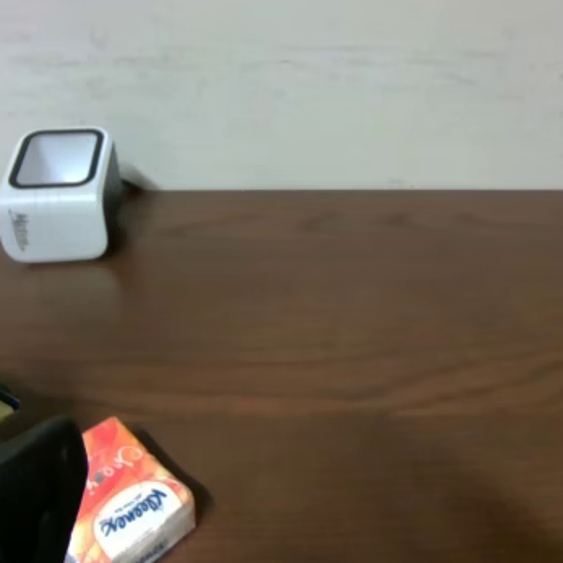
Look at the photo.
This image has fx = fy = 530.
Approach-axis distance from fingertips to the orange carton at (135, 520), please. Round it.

About 9 centimeters

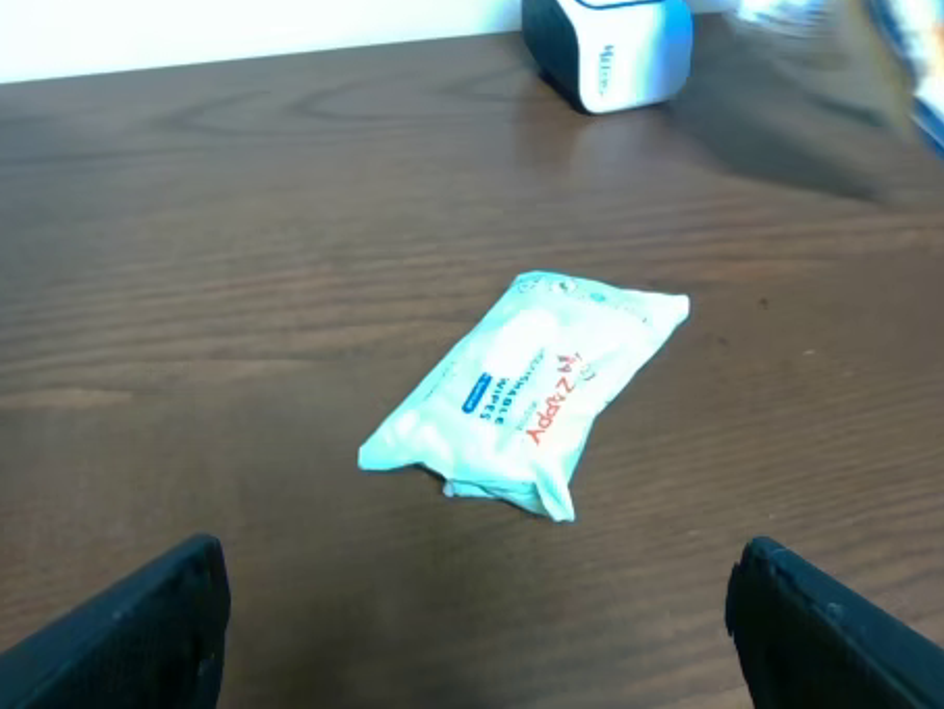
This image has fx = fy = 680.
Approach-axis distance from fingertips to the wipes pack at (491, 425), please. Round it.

About 13 centimeters

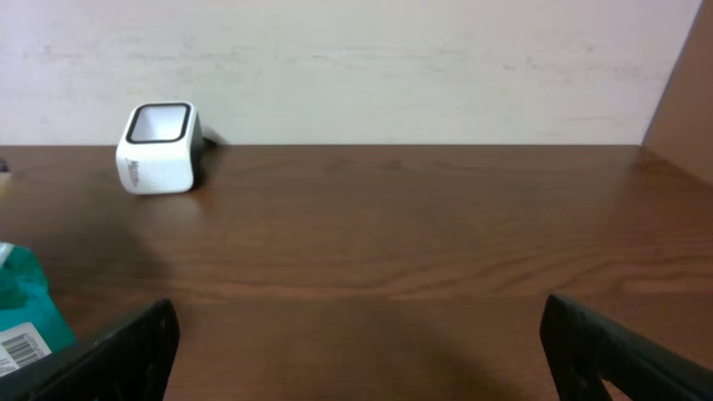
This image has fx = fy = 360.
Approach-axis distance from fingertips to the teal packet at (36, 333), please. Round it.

About 7 centimeters

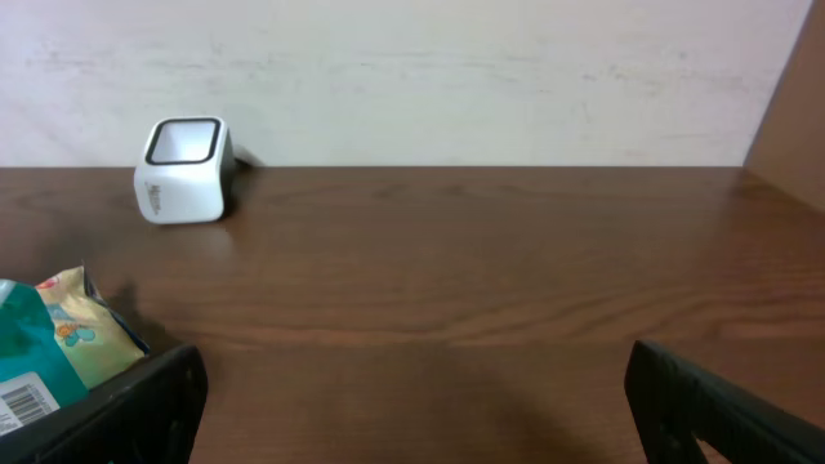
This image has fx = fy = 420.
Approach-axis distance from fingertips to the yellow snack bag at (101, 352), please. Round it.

About 12 centimeters

